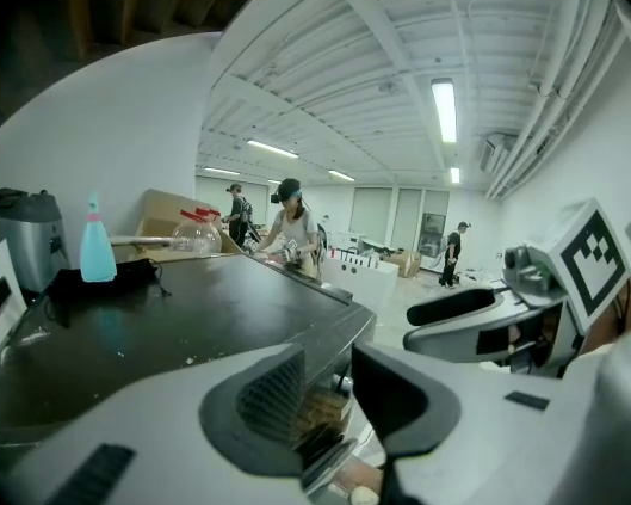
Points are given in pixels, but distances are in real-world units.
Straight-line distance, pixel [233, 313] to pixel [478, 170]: 4.98 meters.
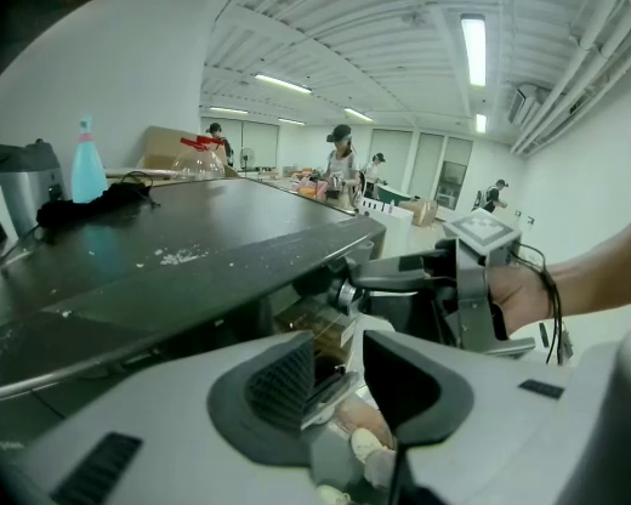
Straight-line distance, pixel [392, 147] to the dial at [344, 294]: 6.18 meters.
